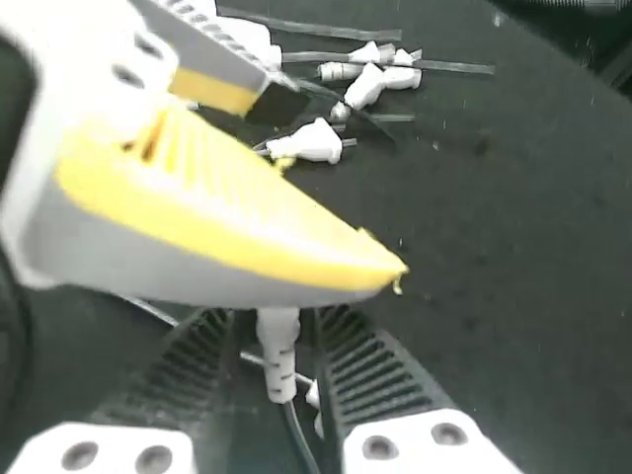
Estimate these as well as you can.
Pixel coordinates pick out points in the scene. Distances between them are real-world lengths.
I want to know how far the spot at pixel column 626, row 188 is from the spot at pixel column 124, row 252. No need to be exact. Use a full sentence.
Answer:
The Euclidean distance from the spot at pixel column 626, row 188 to the spot at pixel column 124, row 252 measures 34 centimeters.
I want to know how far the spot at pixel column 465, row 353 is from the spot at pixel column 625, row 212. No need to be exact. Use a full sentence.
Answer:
The Euclidean distance from the spot at pixel column 465, row 353 to the spot at pixel column 625, row 212 measures 16 centimeters.
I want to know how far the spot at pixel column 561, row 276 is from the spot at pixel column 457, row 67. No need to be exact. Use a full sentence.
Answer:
The Euclidean distance from the spot at pixel column 561, row 276 to the spot at pixel column 457, row 67 measures 17 centimeters.
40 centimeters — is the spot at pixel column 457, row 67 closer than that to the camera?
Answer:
yes
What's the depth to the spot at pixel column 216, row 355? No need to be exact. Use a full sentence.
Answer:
In camera coordinates, the spot at pixel column 216, row 355 has a depth of 10 centimeters.
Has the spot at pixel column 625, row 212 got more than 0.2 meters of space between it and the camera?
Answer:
yes
